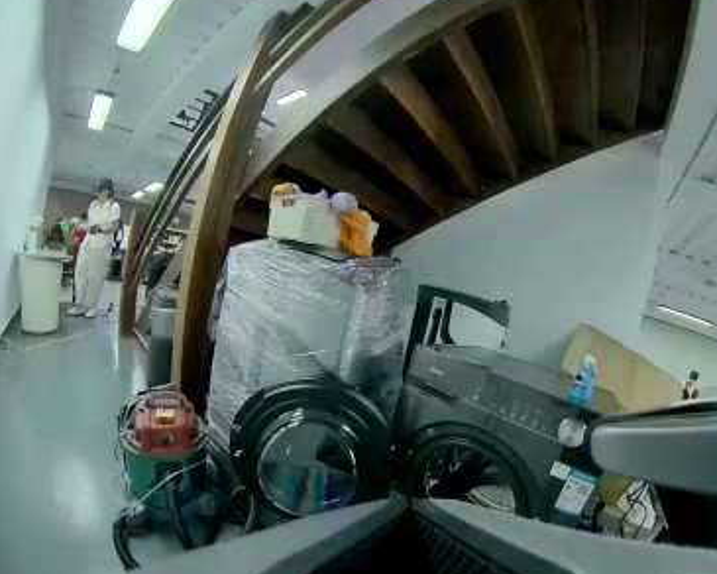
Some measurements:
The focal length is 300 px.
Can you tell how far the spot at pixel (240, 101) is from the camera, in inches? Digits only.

54.6

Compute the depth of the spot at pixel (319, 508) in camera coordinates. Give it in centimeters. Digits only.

69.3

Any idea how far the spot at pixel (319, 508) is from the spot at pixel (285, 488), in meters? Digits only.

0.117

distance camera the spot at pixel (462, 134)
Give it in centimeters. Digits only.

150.7

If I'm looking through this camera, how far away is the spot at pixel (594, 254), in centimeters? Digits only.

152.0

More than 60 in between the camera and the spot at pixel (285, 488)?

no

